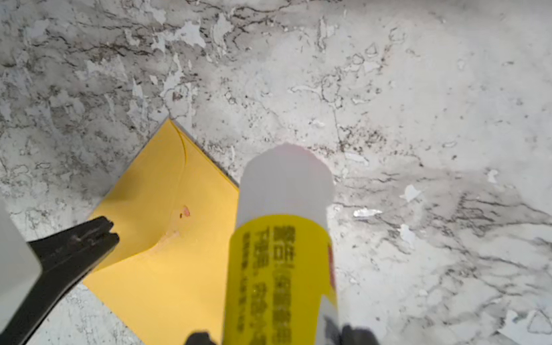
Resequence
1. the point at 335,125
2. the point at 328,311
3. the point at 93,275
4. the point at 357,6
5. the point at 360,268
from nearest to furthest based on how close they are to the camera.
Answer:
the point at 328,311 → the point at 357,6 → the point at 335,125 → the point at 360,268 → the point at 93,275

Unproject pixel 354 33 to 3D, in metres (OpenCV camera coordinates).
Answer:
(0.034, -0.056, 0.189)

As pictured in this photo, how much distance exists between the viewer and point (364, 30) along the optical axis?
18.7 centimetres

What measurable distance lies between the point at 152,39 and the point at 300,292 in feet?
0.530

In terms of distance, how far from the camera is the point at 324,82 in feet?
0.652

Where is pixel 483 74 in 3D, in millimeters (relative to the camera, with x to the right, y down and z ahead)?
(86, -39, 185)

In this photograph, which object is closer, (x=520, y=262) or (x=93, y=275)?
(x=520, y=262)

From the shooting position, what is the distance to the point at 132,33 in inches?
8.22

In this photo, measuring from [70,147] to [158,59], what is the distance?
7.1 centimetres

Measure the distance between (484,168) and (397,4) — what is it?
0.251 feet

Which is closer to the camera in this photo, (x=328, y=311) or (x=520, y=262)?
(x=328, y=311)

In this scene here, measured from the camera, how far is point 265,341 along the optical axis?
7.7 cm

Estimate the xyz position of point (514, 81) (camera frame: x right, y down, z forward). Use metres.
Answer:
(0.098, -0.036, 0.183)

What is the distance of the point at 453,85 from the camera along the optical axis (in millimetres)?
189

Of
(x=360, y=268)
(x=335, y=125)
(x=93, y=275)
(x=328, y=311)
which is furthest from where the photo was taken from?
(x=93, y=275)

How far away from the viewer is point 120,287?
26.3 cm

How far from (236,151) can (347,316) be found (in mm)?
97

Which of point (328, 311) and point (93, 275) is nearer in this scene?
point (328, 311)

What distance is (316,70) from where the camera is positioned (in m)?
0.198

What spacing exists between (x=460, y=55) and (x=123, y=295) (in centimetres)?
21.2

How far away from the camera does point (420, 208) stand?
211mm

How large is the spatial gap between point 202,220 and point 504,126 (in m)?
0.148

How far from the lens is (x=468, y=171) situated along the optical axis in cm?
20.1
